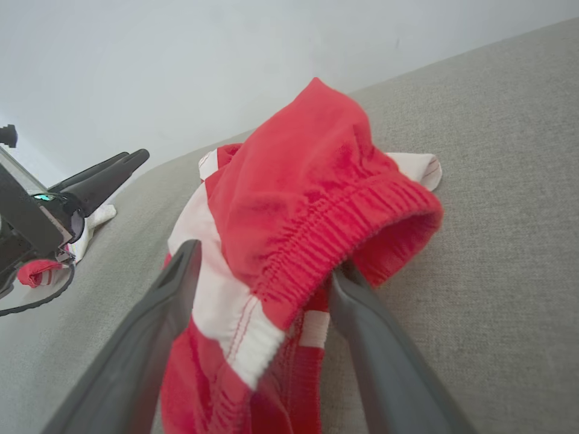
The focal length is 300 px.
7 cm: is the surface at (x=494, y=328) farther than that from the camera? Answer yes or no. yes
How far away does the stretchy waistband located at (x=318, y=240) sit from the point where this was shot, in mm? I'd estimate 94 mm.
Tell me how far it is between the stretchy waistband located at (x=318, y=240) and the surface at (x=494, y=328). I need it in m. Around 0.093 m, point to point.
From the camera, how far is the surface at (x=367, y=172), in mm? It's 107 mm away.
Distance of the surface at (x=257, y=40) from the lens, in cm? Roughly 55.9 cm.
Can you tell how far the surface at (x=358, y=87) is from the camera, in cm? It's roughly 56.3 cm from the lens.
